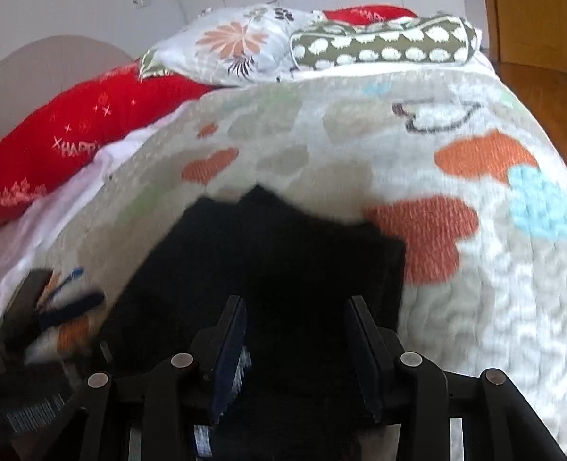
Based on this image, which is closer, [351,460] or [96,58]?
[351,460]

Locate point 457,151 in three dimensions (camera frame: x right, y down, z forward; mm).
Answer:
(174, -79, 247)

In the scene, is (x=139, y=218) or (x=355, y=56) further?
(x=355, y=56)

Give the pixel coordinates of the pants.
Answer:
[288, 264]

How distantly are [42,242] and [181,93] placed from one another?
0.526 m

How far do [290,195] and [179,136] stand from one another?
0.361 meters

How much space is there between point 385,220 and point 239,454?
0.196 meters

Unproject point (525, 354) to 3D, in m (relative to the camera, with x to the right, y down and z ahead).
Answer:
(0.145, 0.075, 0.118)

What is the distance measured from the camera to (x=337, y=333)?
0.458 ft

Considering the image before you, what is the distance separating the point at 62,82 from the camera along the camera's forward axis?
3.819 feet

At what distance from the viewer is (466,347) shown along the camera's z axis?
0.139 meters

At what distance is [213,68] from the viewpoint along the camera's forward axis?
62.3 centimetres

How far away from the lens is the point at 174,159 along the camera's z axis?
466 millimetres

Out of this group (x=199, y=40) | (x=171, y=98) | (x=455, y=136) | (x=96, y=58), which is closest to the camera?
(x=455, y=136)

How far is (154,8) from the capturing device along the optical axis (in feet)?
5.317

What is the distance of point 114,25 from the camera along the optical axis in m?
1.364

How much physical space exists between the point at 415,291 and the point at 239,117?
1.368 feet

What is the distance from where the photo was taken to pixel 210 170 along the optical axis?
0.390 m
